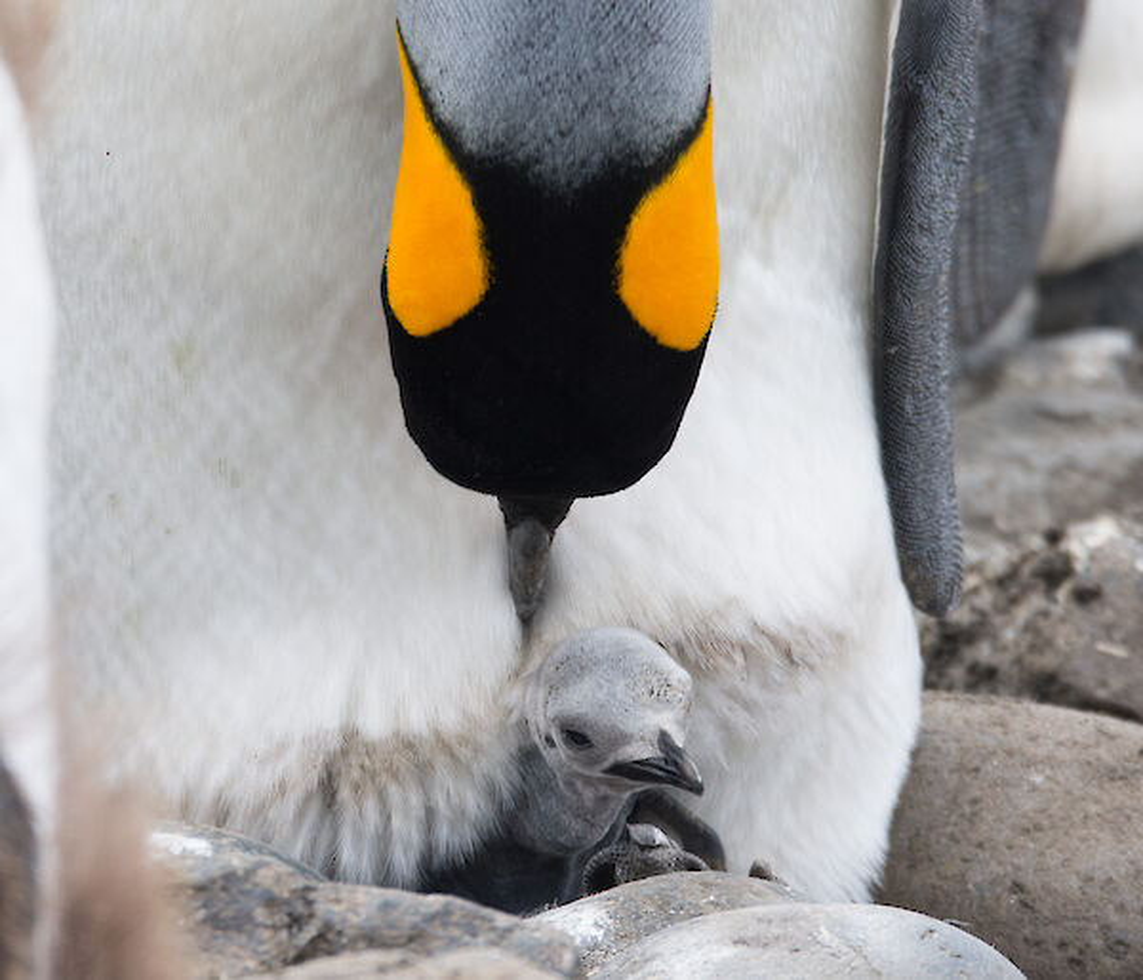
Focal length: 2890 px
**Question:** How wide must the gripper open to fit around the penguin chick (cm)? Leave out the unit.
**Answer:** 7.1

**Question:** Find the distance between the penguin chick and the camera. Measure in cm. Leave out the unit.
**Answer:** 92.9

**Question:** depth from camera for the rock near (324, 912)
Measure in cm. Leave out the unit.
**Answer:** 72.2

